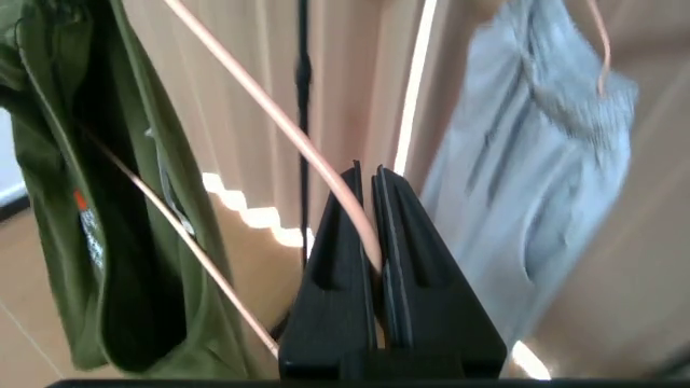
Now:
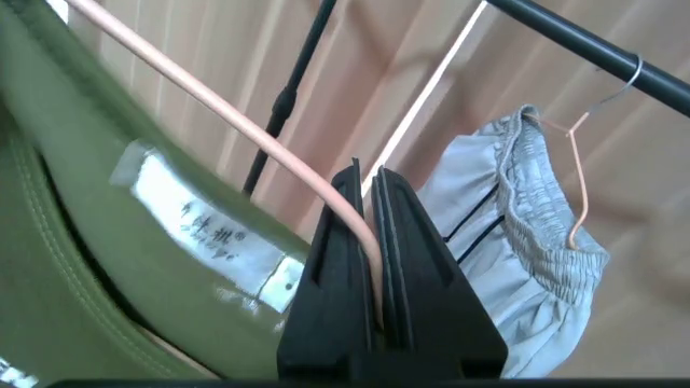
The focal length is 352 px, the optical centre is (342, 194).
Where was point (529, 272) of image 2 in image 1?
[566, 132]
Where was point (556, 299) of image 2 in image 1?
[595, 148]
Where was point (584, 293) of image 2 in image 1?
[618, 133]
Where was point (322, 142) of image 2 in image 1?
[352, 91]
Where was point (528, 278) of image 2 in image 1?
[567, 138]
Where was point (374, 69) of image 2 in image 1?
[372, 1]
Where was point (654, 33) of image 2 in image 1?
out of view
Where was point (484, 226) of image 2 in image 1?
[520, 108]
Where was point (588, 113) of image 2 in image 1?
out of view
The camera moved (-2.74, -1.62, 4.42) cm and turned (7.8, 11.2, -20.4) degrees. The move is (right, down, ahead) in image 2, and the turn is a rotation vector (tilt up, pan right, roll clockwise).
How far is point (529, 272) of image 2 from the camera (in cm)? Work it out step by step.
In image 1: (566, 132)
Lens distortion: small
Corrected for the turn = (566, 132) rotated by (-7.8, -11.2, 20.4) degrees = (479, 246)
Disparity in x = 479 - 529 = -50 px
Pixels from centre = 479 - 342 = 137 px
Depth = (focal length * move right - pixels from centre * move ahead) / disparity = (352 * (-2.74) - 137 * 4.42) / (-50) = (-964.48 - 605.54) / (-50) = -1570.02 / (-50) = 31.4 cm
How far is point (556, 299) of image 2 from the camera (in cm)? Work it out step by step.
In image 1: (595, 148)
Lens distortion: small
Corrected for the turn = (595, 148) rotated by (-7.8, -11.2, 20.4) degrees = (497, 268)
Disparity in x = 497 - 556 = -59 px
Pixels from centre = 497 - 342 = 155 px
Depth = (focal length * move right - pixels from centre * move ahead) / disparity = (352 * (-2.74) - 155 * 4.42) / (-59) = (-964.48 - 685.1) / (-59) = -1649.58 / (-59) = 28.0 cm
